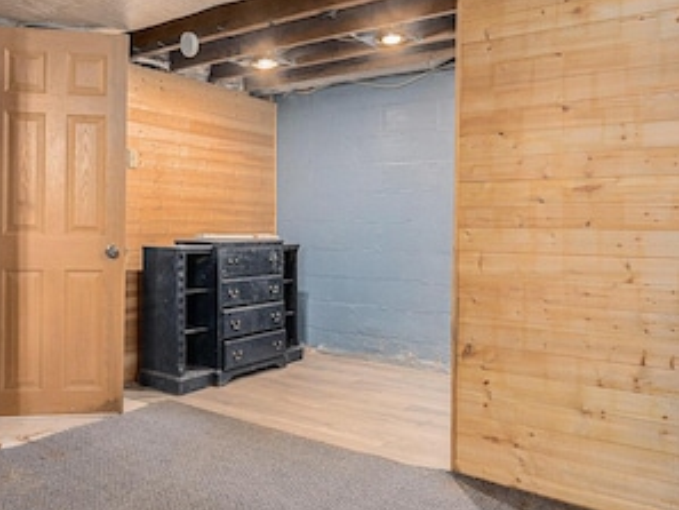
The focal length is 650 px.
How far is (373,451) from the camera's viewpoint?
312 cm

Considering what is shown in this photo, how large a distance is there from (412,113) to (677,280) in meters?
2.91

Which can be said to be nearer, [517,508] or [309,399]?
[517,508]

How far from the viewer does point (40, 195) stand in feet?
11.0

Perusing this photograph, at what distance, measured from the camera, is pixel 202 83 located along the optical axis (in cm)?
484

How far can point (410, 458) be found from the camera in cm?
305

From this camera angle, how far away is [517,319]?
2650 millimetres

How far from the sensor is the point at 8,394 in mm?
3340

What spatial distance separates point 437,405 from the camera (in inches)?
156

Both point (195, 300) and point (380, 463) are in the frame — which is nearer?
point (380, 463)

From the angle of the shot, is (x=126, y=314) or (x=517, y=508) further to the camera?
(x=126, y=314)

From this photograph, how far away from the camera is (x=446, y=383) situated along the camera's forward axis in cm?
445

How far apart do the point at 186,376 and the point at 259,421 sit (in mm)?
786

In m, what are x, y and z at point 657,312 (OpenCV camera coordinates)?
(1.06, 0.19, 2.38)

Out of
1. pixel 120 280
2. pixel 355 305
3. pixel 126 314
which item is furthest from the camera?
pixel 355 305

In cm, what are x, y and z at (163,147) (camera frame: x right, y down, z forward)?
(-129, -78, 453)

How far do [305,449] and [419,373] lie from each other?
1.85m

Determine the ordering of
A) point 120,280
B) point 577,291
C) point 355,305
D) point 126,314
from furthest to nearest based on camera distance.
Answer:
1. point 355,305
2. point 126,314
3. point 120,280
4. point 577,291

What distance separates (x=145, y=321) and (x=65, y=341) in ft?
2.79

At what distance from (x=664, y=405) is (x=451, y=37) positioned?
95.7 inches

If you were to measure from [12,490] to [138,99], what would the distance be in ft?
9.02

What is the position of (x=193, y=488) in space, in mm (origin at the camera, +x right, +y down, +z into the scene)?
(-596, 927, 2577)

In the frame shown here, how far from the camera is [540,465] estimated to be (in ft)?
8.65
